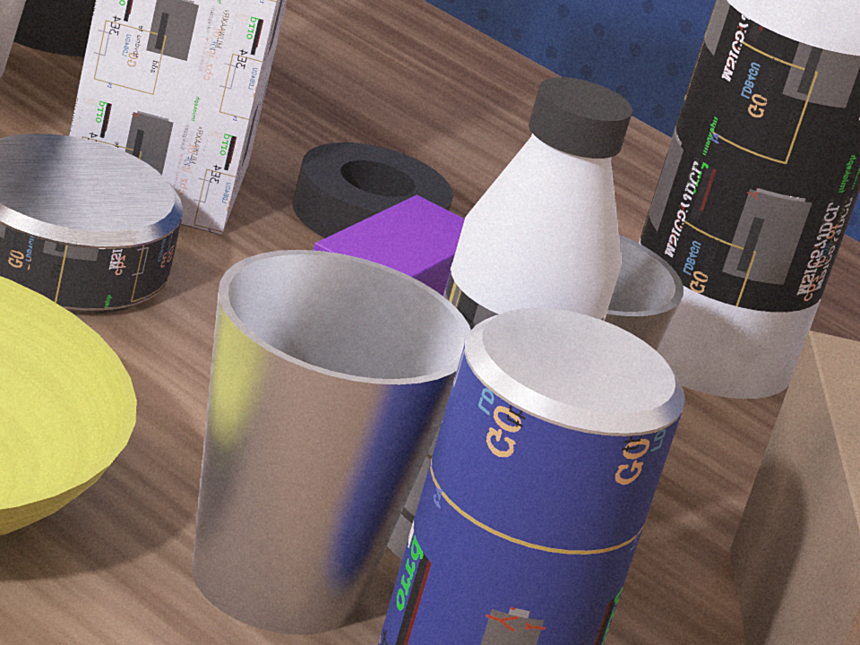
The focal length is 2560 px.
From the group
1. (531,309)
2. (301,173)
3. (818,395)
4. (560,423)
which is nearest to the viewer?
(560,423)

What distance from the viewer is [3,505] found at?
75.4cm

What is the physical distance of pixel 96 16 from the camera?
0.989m

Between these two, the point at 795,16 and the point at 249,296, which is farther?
the point at 795,16

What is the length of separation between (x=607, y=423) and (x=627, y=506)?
0.105ft

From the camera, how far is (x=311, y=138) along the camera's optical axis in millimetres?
1130

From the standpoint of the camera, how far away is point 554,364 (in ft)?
2.413

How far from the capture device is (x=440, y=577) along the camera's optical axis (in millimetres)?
751

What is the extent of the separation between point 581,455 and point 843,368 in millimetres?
160

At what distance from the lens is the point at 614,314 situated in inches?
33.90

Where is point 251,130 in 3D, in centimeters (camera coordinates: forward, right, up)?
(104.0, -7.3, 7.8)

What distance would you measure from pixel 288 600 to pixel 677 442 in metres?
0.229

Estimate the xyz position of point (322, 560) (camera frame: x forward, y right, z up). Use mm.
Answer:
(784, -33, -73)

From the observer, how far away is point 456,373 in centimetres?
74.8

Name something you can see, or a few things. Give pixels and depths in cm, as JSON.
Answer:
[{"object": "cup", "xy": [315, 432], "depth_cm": 75.5}]

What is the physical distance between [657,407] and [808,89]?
25.9cm

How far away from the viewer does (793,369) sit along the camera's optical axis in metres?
1.028

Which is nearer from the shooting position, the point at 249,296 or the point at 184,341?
the point at 249,296
